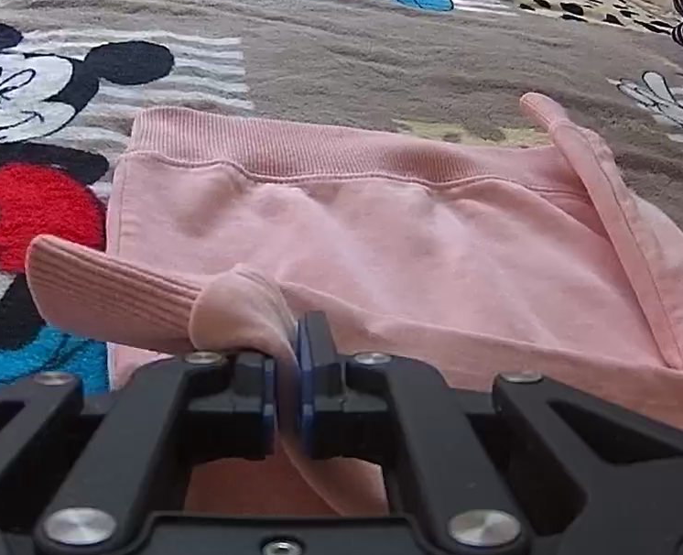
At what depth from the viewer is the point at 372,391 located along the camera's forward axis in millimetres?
106

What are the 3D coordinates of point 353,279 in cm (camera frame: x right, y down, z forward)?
(0.4, 0.1, 24.5)

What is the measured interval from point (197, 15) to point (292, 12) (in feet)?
0.255

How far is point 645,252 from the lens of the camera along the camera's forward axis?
27.9 centimetres

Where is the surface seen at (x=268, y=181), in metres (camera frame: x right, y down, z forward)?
(-0.032, -0.041, 0.293)

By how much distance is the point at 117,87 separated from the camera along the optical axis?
0.341 meters

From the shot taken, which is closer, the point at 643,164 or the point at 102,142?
the point at 102,142

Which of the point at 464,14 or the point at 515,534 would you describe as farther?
the point at 464,14

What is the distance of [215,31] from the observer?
431 mm

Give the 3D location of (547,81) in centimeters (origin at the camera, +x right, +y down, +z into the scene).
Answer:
(15.5, -14.1, 47.5)

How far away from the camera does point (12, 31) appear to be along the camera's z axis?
15.11 inches

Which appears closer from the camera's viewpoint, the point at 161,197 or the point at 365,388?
the point at 365,388

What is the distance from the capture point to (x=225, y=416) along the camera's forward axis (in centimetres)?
9.8

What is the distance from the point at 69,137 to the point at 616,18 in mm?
652

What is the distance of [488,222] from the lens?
11.88 inches

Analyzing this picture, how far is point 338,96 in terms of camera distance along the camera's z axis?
387mm

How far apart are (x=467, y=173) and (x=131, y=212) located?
0.536 ft

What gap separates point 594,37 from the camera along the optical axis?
0.622 m

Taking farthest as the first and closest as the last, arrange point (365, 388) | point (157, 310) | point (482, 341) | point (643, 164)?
point (643, 164)
point (482, 341)
point (157, 310)
point (365, 388)

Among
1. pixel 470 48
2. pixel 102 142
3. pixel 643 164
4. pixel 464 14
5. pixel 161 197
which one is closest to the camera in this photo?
pixel 161 197

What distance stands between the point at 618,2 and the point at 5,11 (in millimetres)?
752

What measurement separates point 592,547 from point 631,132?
0.431 meters

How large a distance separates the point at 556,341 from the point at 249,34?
0.305m
